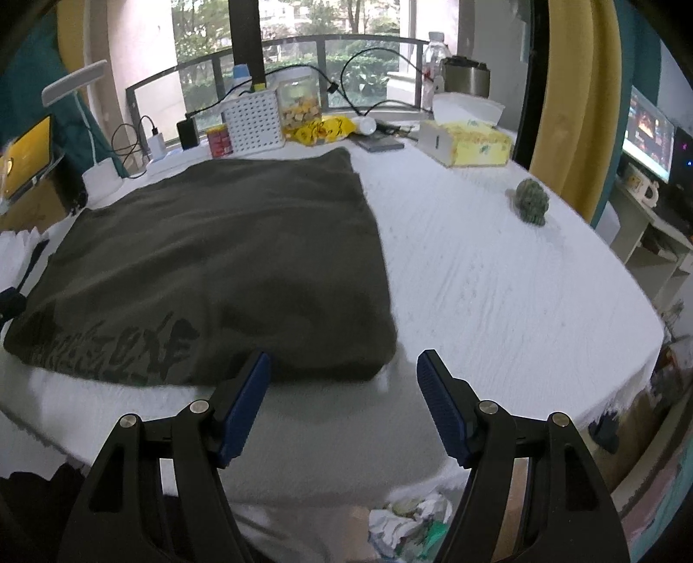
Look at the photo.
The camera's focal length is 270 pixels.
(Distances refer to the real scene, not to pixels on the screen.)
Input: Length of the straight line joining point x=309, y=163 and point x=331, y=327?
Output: 0.267 metres.
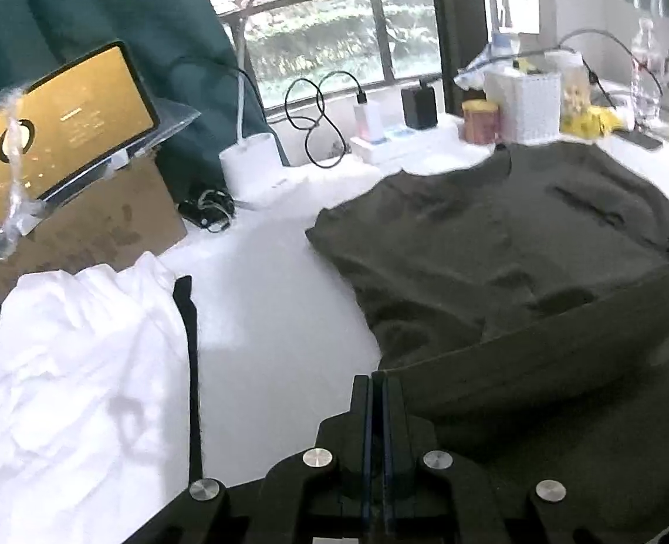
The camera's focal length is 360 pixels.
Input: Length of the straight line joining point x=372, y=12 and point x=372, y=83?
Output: 0.445 metres.
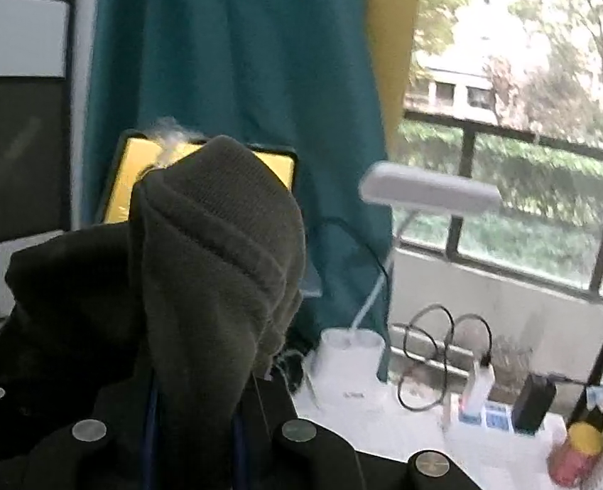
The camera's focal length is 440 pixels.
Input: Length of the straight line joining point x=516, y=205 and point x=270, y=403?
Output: 2.113 metres.
